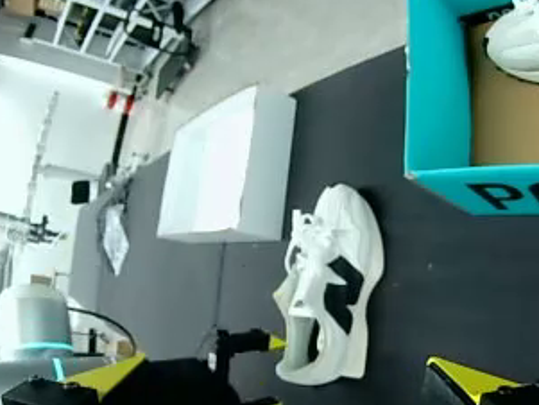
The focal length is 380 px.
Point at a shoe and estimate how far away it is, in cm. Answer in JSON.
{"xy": [333, 260], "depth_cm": 51.0}
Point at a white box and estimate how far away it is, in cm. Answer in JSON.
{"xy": [226, 180], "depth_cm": 88.9}
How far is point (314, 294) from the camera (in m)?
0.48
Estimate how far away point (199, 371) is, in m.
0.37
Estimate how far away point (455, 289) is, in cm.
43.6
